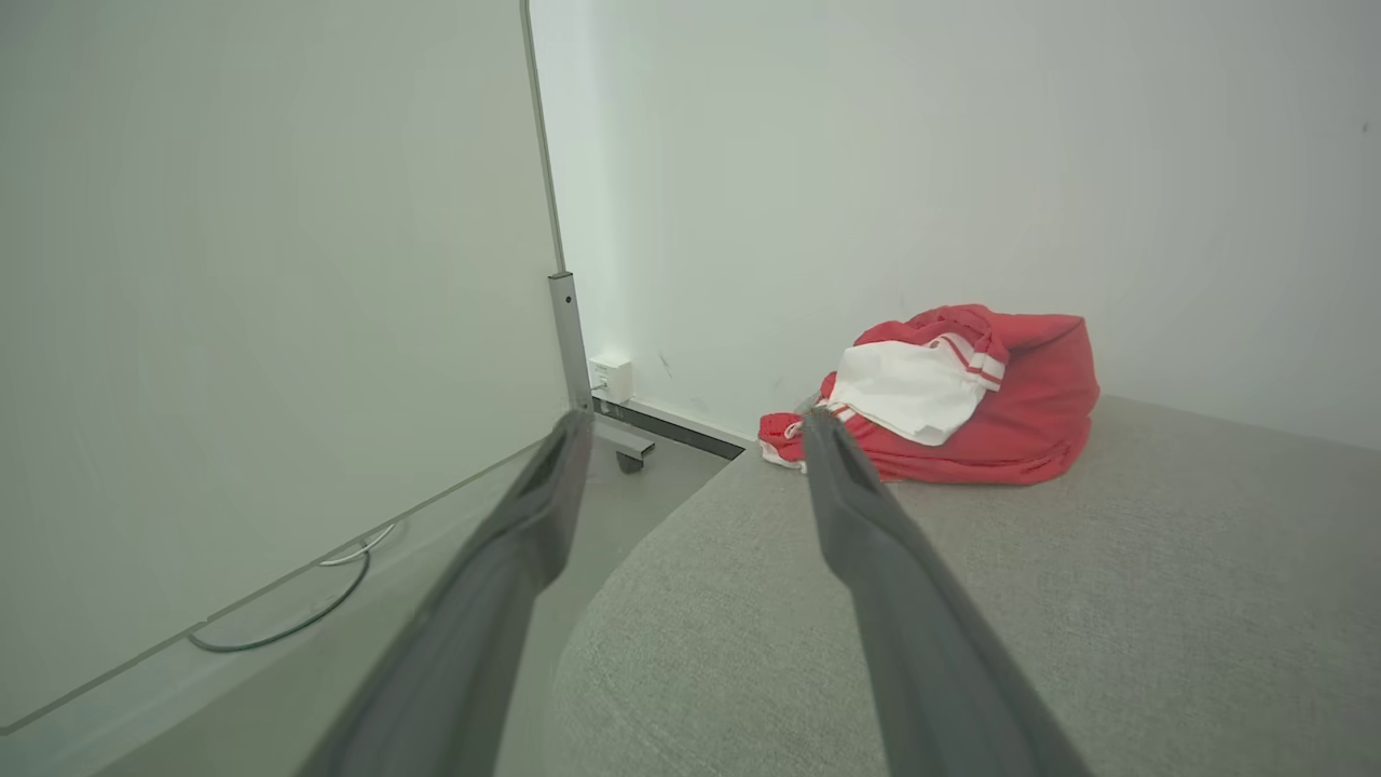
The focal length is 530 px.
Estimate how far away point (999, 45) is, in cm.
56.7
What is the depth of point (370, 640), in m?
0.72
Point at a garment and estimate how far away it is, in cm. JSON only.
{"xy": [985, 386], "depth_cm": 32.9}
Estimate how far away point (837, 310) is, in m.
0.79
